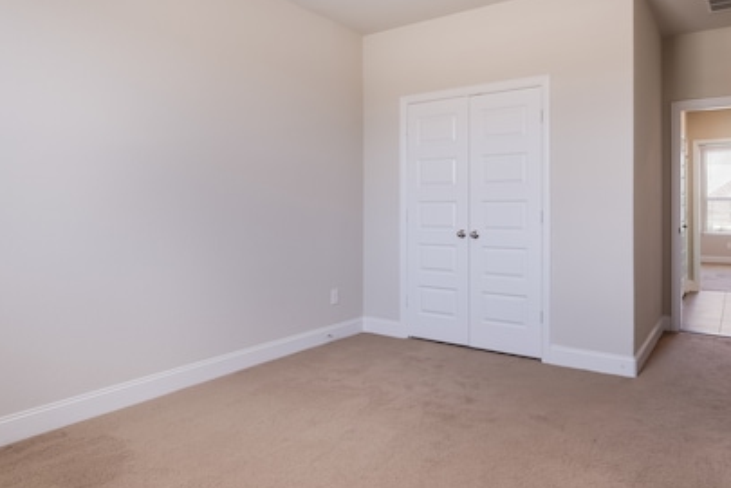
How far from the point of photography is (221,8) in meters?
3.60

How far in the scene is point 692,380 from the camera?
120 inches

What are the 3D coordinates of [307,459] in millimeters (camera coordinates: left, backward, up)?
(243, -2373, -994)

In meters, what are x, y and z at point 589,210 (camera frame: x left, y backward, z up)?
(-1.65, -3.38, 0.25)

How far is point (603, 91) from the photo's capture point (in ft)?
10.7

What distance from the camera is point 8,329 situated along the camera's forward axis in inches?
110

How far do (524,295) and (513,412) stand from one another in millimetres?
1250

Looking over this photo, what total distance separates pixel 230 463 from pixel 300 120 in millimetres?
2678

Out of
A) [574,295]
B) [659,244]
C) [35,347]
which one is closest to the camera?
[35,347]

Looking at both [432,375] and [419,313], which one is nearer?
[432,375]

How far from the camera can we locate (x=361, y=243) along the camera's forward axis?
15.7 feet

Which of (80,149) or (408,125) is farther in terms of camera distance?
(408,125)

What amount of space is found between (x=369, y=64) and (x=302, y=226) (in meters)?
1.73

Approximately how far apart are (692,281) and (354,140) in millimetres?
5274

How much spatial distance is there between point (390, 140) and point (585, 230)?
1.99 meters

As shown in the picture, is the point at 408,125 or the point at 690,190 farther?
the point at 690,190

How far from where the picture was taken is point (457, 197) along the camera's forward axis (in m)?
4.16

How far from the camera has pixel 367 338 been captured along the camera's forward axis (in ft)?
14.9

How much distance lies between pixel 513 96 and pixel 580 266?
56.7 inches

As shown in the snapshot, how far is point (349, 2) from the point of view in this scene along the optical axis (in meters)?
3.99

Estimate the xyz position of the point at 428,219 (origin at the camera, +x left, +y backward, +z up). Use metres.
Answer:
(-0.59, -4.37, 0.22)

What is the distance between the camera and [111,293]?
313cm

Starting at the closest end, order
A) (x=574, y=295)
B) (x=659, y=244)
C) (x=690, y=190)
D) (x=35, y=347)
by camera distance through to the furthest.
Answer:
(x=35, y=347) < (x=574, y=295) < (x=659, y=244) < (x=690, y=190)
